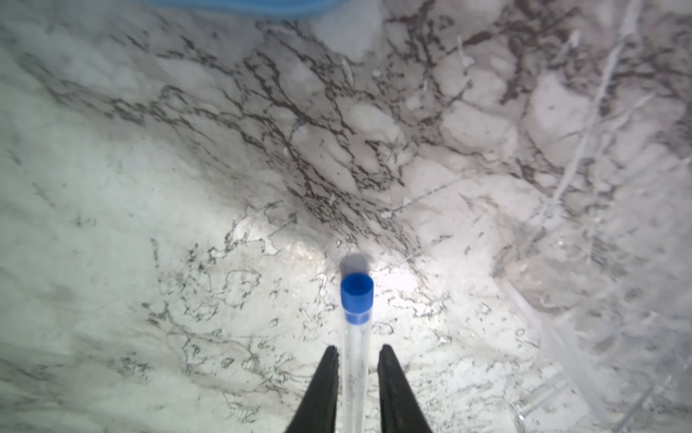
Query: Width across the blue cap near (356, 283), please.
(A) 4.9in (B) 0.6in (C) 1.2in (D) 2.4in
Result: (B) 0.6in
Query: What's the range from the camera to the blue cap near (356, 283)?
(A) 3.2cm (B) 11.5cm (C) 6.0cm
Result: (B) 11.5cm
